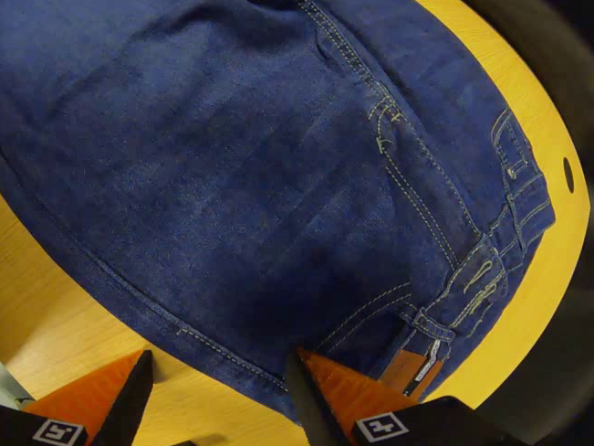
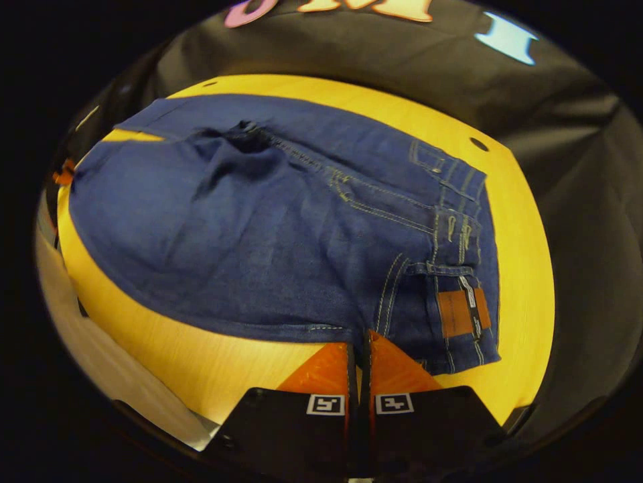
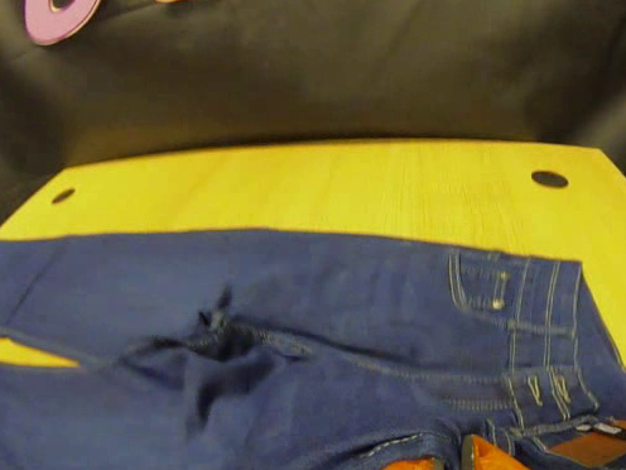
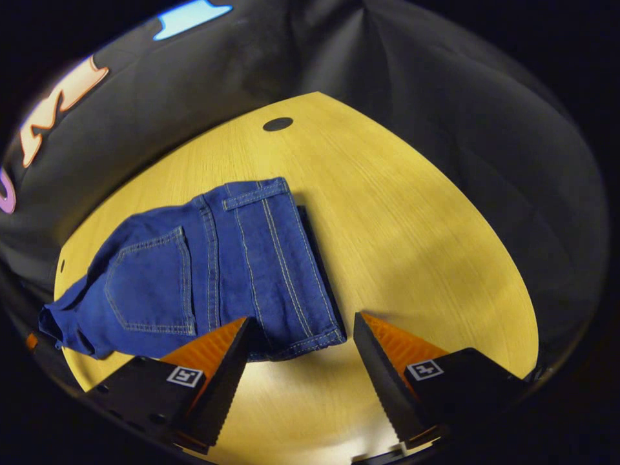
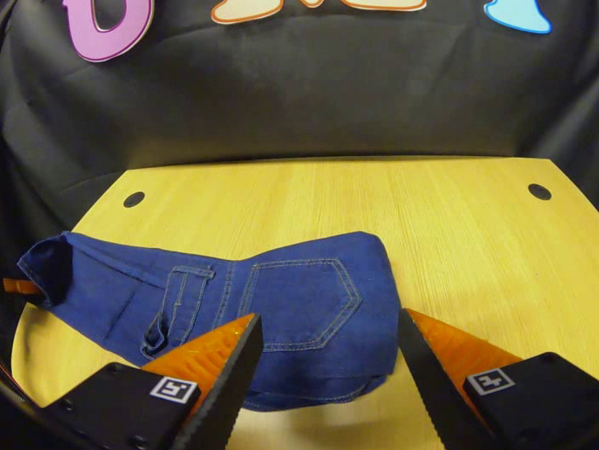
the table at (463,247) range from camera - 32.1 centimeters.
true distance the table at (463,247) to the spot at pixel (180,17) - 59.6 centimeters.
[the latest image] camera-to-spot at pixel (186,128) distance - 48.2 centimeters.
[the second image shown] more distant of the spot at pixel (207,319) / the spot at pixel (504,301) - The spot at pixel (504,301).
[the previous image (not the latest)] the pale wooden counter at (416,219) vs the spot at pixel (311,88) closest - The pale wooden counter at (416,219).
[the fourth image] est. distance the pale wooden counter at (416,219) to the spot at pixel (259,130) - 30.2 centimeters.
